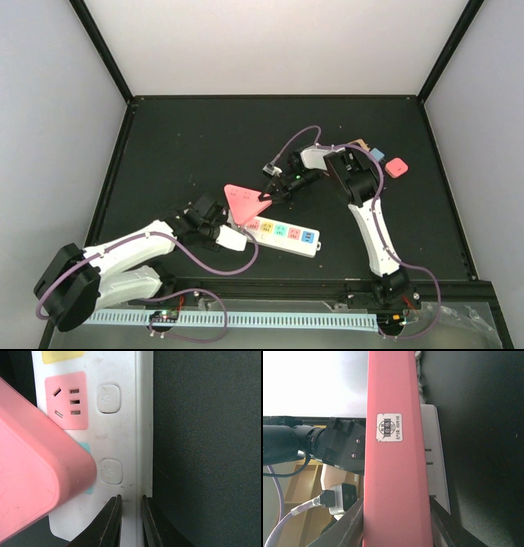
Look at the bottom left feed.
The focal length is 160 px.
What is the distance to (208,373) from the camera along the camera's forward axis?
3.61 inches

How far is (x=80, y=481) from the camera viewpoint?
3.39 inches

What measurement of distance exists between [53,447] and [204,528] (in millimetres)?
108

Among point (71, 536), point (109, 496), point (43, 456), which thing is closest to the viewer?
point (43, 456)

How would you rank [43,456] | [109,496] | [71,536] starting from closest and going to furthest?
[43,456] → [109,496] → [71,536]

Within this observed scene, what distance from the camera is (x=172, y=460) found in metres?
0.11

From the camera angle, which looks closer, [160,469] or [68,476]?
[68,476]

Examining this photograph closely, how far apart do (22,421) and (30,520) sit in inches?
2.14

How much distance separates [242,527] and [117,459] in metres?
0.09

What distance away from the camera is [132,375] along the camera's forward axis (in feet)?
0.26

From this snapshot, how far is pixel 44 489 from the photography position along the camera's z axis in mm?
77

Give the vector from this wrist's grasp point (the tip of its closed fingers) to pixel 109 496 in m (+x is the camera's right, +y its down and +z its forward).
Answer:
(-0.014, -0.005, 0.001)

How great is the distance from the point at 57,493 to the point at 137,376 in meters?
0.07

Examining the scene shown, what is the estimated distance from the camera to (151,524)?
68mm

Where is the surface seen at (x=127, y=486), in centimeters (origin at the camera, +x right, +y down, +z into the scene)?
(-0.2, 2.1, 9.0)

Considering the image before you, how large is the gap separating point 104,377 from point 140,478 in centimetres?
5.7

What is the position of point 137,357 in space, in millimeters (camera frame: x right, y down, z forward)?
(3, -44, 76)

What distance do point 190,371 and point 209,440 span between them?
0.04 metres

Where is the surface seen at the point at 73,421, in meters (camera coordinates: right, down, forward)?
(-0.035, -0.017, 0.097)

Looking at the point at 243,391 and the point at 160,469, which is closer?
the point at 243,391

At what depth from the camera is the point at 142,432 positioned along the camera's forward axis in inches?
3.33

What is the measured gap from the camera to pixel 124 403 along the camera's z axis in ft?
0.27

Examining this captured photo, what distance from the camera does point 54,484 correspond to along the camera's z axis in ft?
0.24

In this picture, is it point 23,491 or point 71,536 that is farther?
point 71,536

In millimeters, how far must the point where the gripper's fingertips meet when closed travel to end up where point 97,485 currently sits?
25

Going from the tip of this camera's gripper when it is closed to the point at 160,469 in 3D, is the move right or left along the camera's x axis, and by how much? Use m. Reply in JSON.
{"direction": "right", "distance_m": 0.020}

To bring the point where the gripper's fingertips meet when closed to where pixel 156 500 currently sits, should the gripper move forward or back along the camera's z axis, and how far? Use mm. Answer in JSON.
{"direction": "forward", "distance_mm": 22}
